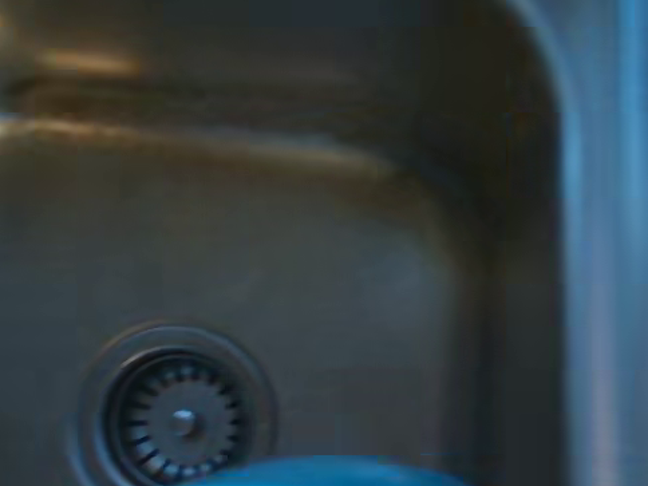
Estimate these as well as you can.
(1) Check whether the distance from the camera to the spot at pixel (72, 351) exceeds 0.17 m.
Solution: yep
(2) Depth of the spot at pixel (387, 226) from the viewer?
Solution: about 0.362 m
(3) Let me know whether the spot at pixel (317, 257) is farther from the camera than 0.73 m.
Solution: nope
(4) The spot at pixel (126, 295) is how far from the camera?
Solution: about 0.371 m
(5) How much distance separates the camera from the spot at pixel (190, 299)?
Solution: about 0.367 m
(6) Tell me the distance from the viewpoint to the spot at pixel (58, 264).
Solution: about 0.378 m
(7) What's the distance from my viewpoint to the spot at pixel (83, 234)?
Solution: about 0.379 m
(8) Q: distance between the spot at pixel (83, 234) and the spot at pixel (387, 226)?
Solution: about 0.142 m
